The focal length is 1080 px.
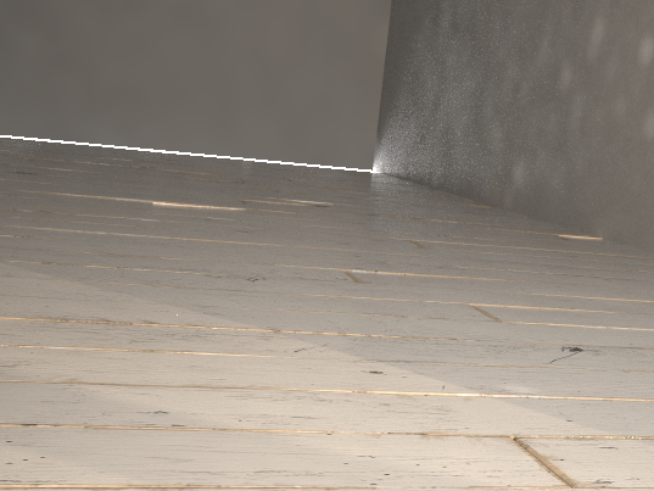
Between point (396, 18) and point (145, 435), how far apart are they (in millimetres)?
5409

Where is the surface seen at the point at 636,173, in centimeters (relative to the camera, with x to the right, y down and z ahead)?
(99, -23, 341)

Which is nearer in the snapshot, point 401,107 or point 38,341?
point 38,341

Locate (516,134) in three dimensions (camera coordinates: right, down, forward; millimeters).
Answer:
(780, -451, 4377)

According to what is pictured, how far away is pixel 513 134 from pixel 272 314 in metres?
2.89

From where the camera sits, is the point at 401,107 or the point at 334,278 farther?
the point at 401,107

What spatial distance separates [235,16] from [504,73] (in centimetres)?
219

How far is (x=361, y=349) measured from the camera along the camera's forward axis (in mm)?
1537

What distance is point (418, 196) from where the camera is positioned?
4.67 m

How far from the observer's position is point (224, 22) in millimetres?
6199

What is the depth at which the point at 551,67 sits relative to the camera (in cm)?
408

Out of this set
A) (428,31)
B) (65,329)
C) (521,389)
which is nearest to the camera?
(521,389)

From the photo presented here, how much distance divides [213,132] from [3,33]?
1266 millimetres

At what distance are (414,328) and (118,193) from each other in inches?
74.7

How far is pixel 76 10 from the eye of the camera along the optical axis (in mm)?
6015

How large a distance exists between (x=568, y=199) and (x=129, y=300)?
8.09 feet

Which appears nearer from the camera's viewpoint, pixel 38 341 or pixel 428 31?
pixel 38 341

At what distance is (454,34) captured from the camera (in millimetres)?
5206

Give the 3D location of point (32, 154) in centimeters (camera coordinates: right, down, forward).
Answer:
(-127, -40, 477)

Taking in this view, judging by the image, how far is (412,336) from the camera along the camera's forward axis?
65.0 inches

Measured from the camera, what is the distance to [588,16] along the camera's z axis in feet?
12.4

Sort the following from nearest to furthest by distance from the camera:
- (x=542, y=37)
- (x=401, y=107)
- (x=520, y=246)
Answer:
(x=520, y=246), (x=542, y=37), (x=401, y=107)

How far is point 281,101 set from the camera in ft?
20.8
